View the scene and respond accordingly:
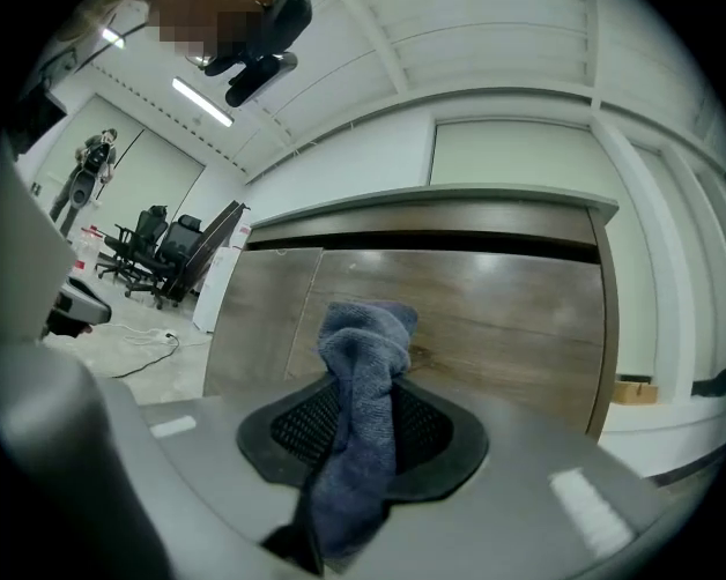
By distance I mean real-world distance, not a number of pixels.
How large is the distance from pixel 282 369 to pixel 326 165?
6.248ft

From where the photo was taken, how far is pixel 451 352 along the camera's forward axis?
0.152m

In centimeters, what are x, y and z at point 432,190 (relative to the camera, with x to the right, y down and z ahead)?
(9.1, -13.2, 19.9)

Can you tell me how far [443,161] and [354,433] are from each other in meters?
1.517

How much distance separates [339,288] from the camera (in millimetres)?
248

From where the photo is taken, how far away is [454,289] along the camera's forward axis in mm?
170

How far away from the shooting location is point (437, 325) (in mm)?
167

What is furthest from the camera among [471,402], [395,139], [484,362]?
[395,139]

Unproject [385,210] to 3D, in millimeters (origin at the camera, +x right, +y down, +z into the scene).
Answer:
(34, -120, 247)

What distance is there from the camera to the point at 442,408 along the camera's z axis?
0.202ft

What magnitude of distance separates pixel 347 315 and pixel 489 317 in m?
0.139

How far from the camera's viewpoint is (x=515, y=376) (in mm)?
116

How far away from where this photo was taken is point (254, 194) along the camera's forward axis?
8.131ft

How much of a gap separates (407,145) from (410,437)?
1596mm

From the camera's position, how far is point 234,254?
1416 mm

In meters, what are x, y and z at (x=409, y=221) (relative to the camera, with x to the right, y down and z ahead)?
(0.063, -0.094, 0.222)

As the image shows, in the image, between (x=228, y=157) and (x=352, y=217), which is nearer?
(x=352, y=217)

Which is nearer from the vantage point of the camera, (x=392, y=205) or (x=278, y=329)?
(x=392, y=205)

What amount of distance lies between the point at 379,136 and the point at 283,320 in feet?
5.875

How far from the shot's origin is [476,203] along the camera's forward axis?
179 mm

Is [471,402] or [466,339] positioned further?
[466,339]

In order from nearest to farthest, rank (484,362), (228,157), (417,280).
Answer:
(484,362)
(417,280)
(228,157)

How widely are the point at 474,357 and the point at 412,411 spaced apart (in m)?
0.103
